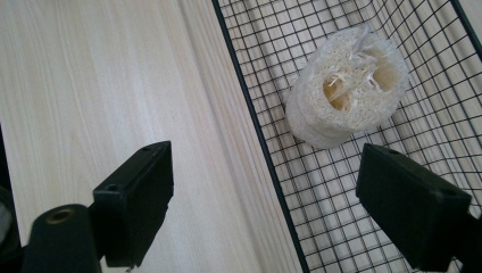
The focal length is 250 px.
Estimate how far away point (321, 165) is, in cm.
22.2
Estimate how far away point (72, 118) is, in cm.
24.6
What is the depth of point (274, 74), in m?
0.237
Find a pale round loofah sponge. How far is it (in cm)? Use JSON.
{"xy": [350, 87], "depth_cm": 14.8}
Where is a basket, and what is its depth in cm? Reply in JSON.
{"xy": [275, 31], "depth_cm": 24.3}
